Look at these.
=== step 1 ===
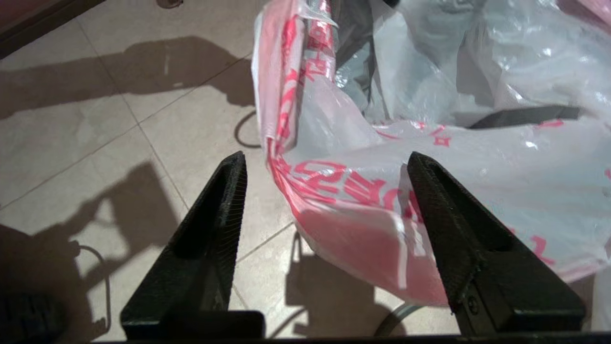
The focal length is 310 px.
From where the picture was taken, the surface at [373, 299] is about 17 inches away.
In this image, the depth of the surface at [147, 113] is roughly 22 inches.
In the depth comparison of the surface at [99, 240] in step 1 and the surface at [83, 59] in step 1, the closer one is the surface at [99, 240] in step 1.
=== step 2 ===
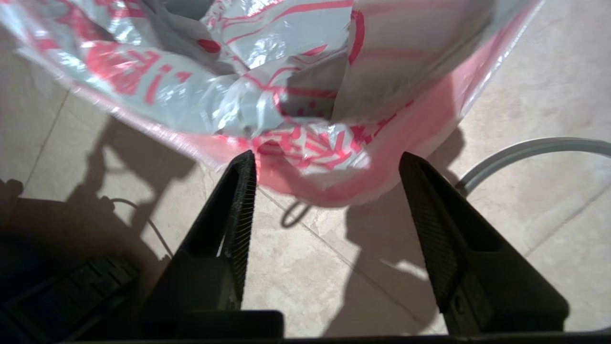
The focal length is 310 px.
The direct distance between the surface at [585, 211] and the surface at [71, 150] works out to 27 inches.
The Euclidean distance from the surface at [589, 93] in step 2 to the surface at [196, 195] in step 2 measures 19 inches.
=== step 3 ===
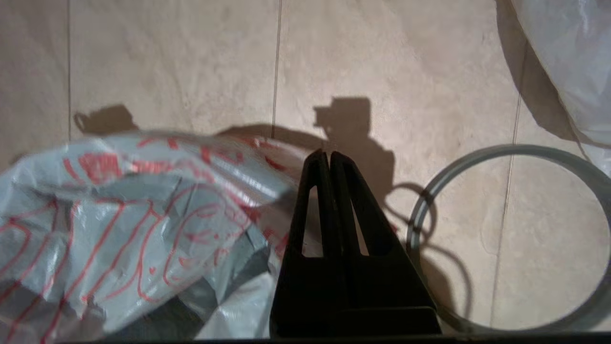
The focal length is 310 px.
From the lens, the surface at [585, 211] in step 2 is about 13 inches away.
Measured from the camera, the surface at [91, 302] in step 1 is 18 inches away.
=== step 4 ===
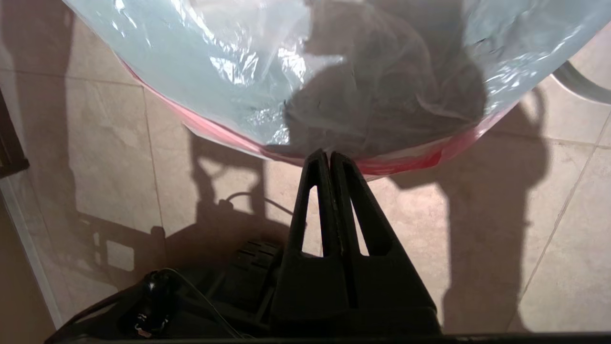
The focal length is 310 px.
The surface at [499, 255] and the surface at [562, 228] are 3 inches apart.
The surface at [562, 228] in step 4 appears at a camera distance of 16 inches.
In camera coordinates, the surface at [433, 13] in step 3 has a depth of 15 inches.
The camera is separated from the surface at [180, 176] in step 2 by 17 inches.
